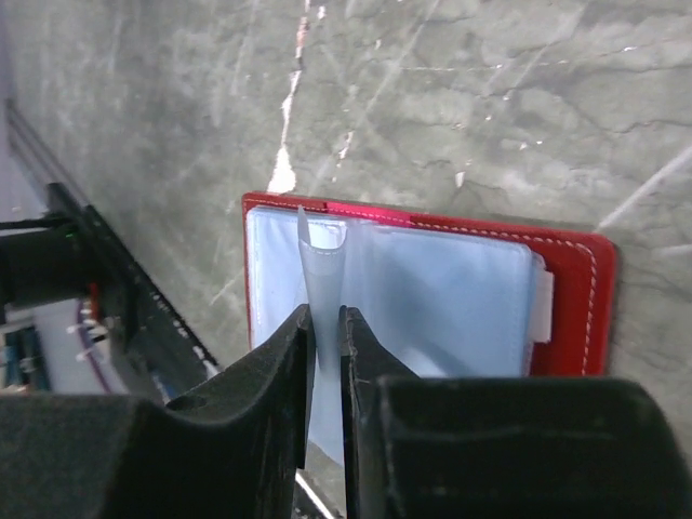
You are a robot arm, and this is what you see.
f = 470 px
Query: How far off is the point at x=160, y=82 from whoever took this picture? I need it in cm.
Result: About 26 centimetres.
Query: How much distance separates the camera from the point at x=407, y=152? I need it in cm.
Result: About 15 centimetres.
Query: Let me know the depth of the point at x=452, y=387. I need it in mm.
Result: About 34 millimetres.
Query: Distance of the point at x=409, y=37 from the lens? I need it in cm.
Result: About 14 centimetres.
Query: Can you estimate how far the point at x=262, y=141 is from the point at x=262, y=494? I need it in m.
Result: About 0.17 metres.
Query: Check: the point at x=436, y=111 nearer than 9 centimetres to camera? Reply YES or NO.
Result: NO.
